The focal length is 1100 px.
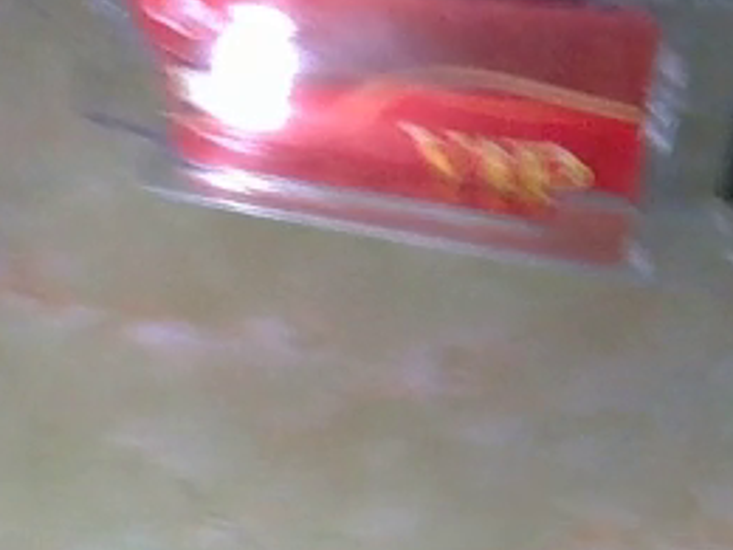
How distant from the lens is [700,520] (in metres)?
0.193

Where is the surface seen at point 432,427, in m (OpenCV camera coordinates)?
(0.012, 0.029, 0.207)

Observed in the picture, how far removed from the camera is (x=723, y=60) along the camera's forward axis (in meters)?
0.165

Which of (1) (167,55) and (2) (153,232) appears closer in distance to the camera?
(1) (167,55)

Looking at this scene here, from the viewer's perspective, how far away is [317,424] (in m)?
0.212

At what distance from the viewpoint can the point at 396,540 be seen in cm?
20.4

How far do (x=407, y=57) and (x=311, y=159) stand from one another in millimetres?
32

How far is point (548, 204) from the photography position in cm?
19.5

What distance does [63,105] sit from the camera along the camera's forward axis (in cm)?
23.8

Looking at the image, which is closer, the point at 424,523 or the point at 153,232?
the point at 424,523

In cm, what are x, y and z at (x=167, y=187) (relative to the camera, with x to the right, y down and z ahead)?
(-4.2, -1.8, 22.8)

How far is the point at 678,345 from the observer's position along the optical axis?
0.655 ft

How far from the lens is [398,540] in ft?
0.670

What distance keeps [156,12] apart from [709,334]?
0.110 m

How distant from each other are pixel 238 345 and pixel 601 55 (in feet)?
0.297

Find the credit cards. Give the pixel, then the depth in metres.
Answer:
(396, 119), 0.191 metres

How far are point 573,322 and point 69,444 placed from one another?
10.4cm
